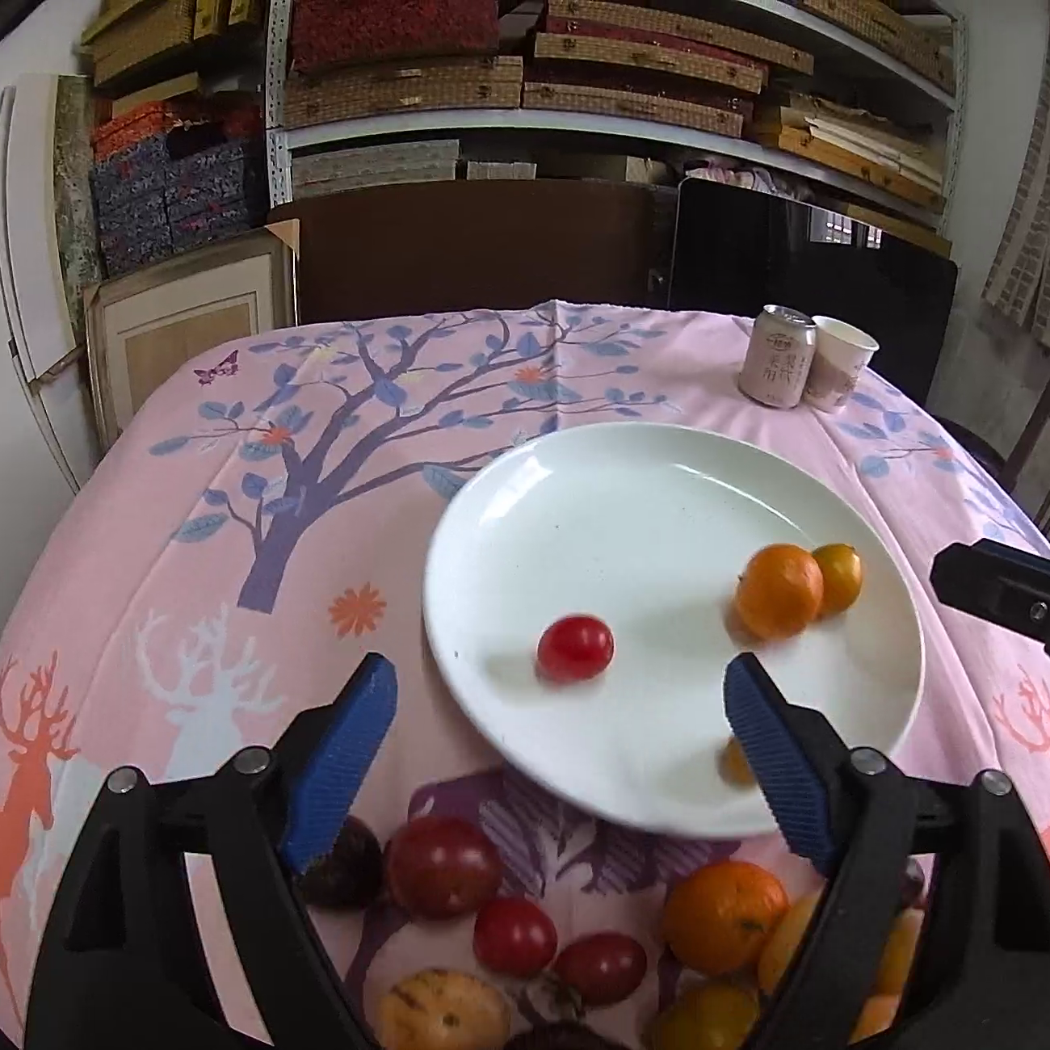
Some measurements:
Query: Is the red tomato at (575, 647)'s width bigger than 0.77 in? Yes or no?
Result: yes
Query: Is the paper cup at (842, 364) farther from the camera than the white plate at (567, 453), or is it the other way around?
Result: Ranking the paper cup at (842, 364) and the white plate at (567, 453) by depth, the farther comes out as the paper cup.
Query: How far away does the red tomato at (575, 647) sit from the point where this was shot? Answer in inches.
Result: The range from the camera to the red tomato at (575, 647) is 7.9 in.
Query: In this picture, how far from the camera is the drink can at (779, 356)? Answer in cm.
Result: The camera sees the drink can at (779, 356) at a depth of 40.7 cm.
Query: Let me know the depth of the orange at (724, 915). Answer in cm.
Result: The camera sees the orange at (724, 915) at a depth of 11.7 cm.
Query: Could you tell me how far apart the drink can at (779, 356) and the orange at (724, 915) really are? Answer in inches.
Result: The Euclidean distance from the drink can at (779, 356) to the orange at (724, 915) measures 17.0 in.
